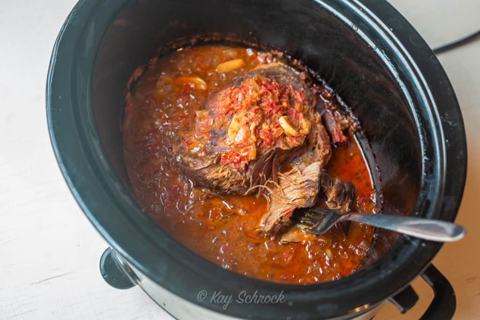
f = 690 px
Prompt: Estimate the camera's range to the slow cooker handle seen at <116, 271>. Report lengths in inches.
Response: about 27.4 in

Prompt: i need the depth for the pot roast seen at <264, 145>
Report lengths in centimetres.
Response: about 70.7 cm

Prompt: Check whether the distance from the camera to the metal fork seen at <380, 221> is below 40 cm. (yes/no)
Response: no

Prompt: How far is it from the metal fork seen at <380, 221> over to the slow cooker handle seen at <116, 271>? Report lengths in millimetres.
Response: about 268 mm

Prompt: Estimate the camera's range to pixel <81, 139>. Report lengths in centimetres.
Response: about 60.6 cm

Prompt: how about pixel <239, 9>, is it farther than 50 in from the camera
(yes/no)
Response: no

